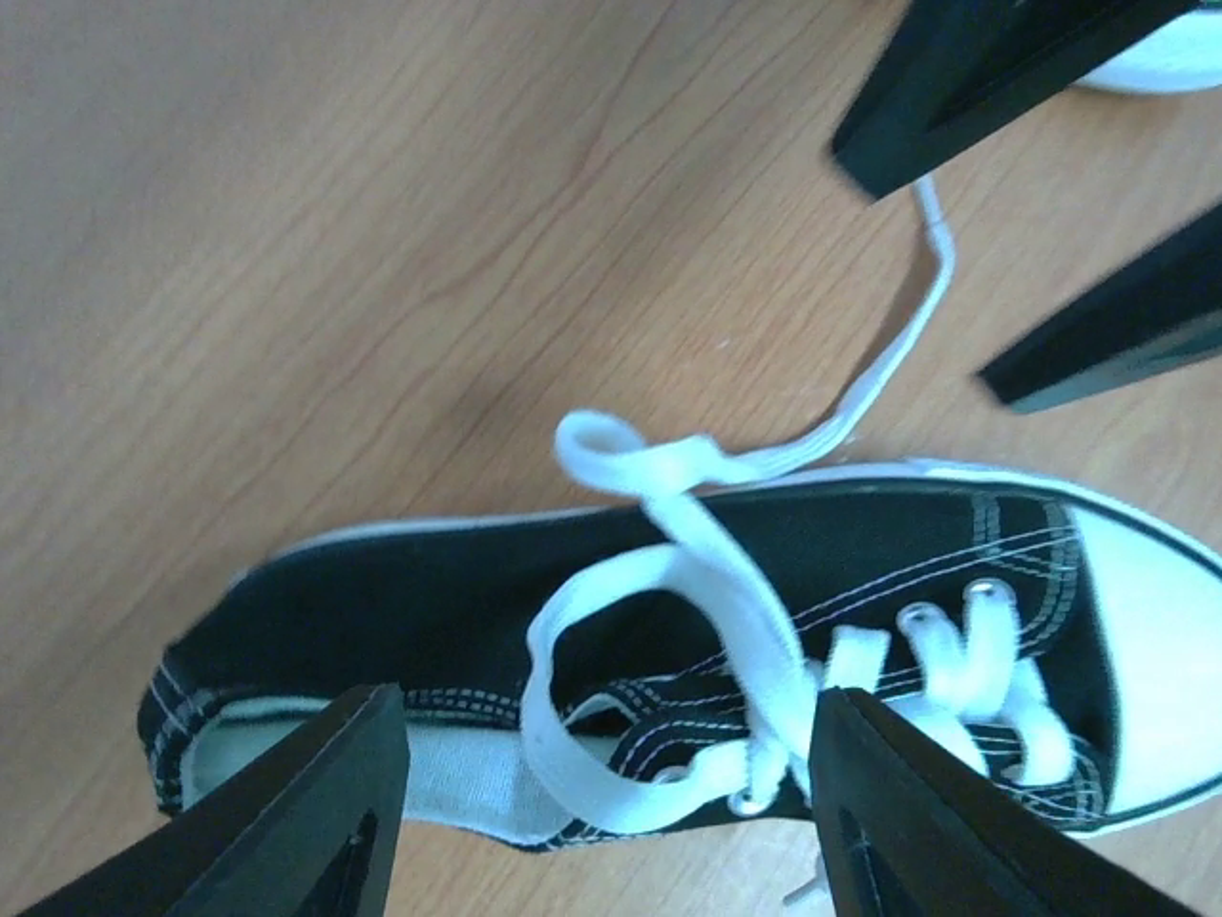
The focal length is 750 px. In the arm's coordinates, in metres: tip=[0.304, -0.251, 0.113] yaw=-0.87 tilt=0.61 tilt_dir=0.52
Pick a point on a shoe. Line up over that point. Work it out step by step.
Shoe: pixel (1177, 58)
Where the gripper would land: (573, 674)
Offset right in the image ~ 0.177 m
Offset up in the image ~ 0.170 m
Image right, in the arm's axes = (cos(yaw), sin(yaw)) = (cos(-0.87), sin(-0.87)) = (0.645, -0.764)
Image up, in the arm's axes = (-sin(yaw), cos(yaw)) = (0.764, 0.645)
Move = offset right * image right + offset up * image up = 0.177 * (0.645, -0.764) + 0.170 * (0.764, 0.645) = (0.244, -0.026) m
Goal = tip + move = (0.304, -0.251) + (0.244, -0.026) = (0.548, -0.277) m
Length of the move = sqrt(0.244**2 + (-0.026)**2) = 0.245 m
Lined up before moving (within 0.02 m)? 0.245 >= 0.02, so no
